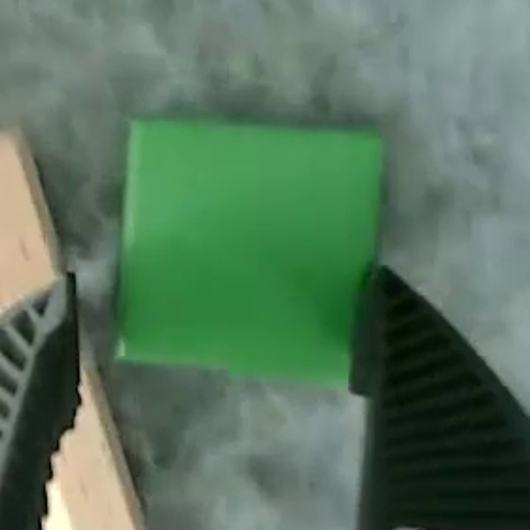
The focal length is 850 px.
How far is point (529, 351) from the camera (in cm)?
12.9
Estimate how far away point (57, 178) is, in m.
0.129
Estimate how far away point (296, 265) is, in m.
0.118
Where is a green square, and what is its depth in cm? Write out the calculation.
Location: (248, 247)
Edge pixels: (123, 242), (373, 259)
Size in the image = √((373 − 123)² + (259 − 242)²) = 251 px
Real size ≈ 3.5 cm
Depth = focal length × real size / size in the image = 850 × 3.5 / 251 = 11.9 cm
